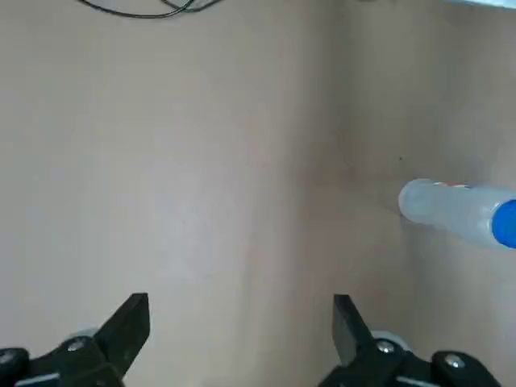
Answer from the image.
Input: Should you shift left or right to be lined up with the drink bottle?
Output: Right.
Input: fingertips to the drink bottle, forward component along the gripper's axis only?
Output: 29.4 centimeters.
